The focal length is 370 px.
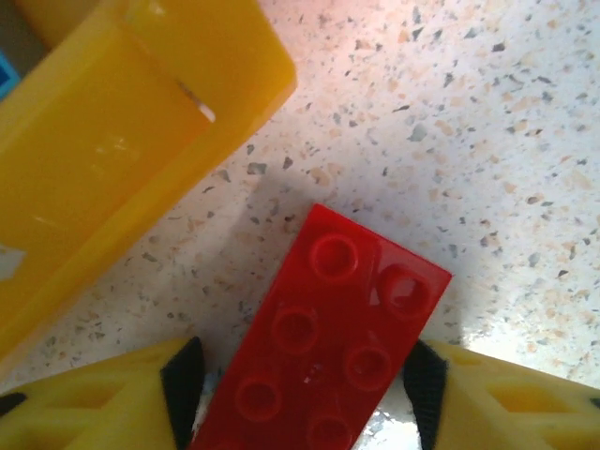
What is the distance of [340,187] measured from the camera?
0.296ft

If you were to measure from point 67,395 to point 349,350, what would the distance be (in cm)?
5.2

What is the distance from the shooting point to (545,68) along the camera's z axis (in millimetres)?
86

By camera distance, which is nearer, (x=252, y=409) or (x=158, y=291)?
(x=252, y=409)

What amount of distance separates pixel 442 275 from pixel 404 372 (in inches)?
1.33

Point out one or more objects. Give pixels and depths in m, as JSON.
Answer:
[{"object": "loose red brick", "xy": [328, 356], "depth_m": 0.074}]

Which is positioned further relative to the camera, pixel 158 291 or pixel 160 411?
pixel 158 291

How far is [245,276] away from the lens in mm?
93

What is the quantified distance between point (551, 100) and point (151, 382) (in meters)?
0.108

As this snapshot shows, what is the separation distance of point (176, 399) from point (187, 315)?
0.076 feet

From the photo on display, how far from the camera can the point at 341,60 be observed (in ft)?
0.286

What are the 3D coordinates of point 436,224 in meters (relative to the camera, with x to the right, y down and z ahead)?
(0.034, 0.000, 0.091)

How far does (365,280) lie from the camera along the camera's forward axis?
73 mm

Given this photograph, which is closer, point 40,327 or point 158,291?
point 40,327

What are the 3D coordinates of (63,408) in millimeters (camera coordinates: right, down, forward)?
(-40, 31, 60)

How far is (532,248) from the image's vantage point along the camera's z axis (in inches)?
3.57

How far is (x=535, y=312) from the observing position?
9.2 cm

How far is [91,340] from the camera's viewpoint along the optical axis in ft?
0.314
